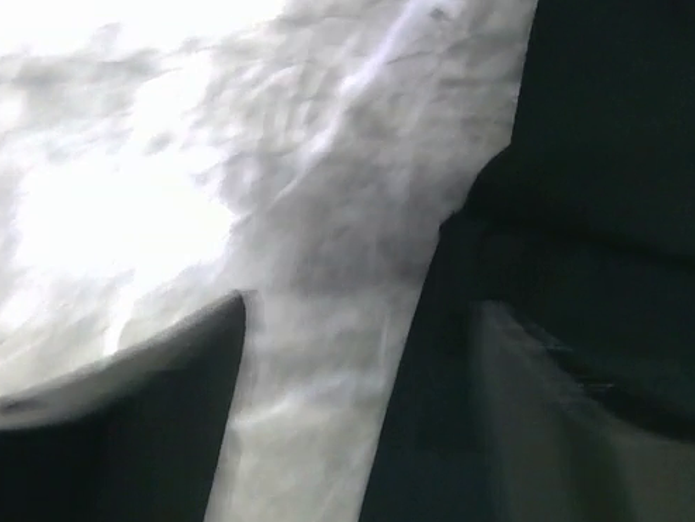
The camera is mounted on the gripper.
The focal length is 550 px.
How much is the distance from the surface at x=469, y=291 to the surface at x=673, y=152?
7.6 cm
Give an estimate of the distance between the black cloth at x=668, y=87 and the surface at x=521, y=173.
4.9 cm
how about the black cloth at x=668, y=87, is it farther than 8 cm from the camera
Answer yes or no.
Yes
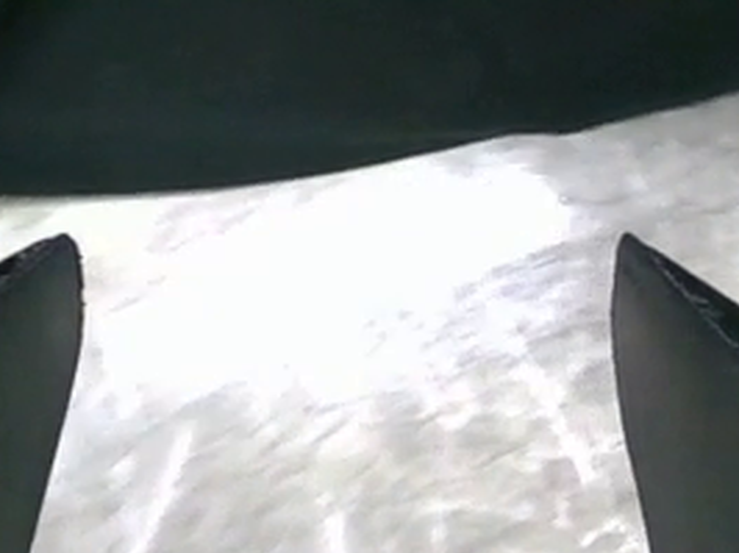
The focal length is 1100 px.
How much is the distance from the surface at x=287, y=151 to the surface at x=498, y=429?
7.4 cm
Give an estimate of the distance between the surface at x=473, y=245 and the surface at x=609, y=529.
6.9 cm
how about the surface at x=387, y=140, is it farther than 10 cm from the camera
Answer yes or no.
Yes
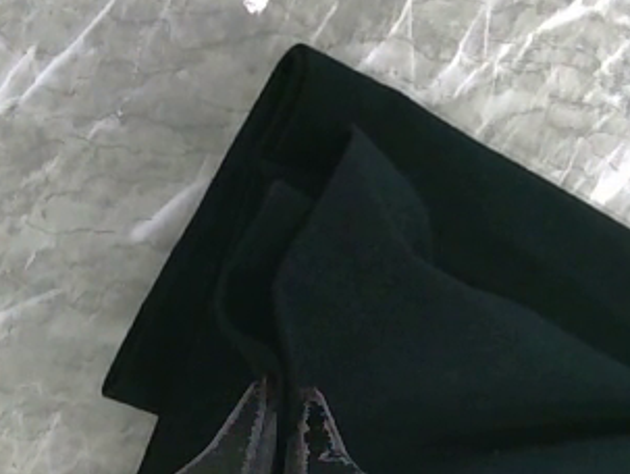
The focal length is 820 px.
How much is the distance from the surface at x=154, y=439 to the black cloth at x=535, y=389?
11.8 cm
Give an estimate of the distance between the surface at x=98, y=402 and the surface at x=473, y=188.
12.0 cm
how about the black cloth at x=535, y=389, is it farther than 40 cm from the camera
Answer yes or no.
No
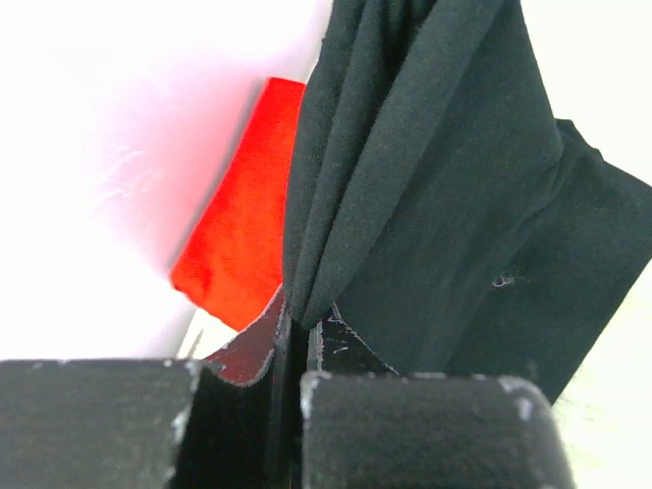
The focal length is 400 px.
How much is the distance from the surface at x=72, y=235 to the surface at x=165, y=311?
13.7 cm
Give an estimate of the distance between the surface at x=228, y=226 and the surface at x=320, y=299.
25.1 cm
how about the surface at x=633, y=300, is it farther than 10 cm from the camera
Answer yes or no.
Yes
